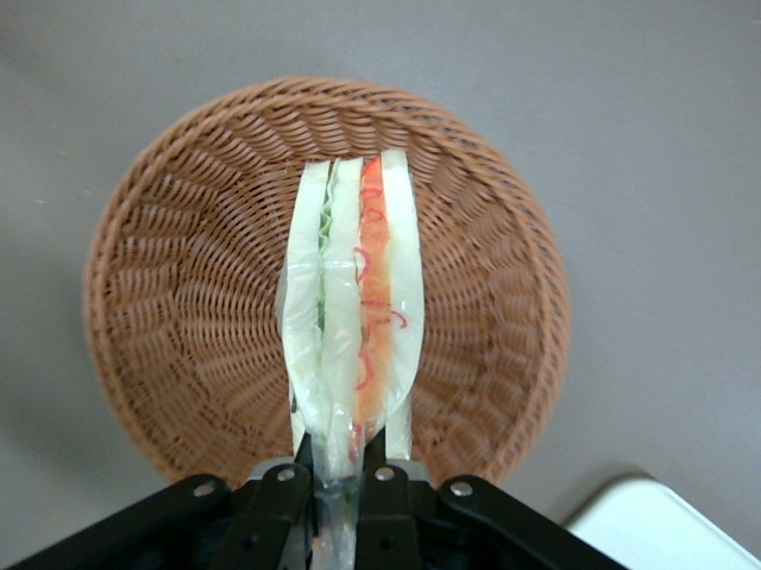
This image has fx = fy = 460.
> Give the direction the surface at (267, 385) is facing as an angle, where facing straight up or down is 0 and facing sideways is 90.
8 degrees.
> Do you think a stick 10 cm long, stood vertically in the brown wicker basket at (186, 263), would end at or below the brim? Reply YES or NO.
NO.
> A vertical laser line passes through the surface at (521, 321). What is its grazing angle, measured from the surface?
26 degrees.
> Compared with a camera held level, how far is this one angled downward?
79 degrees.
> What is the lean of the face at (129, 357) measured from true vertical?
31 degrees.
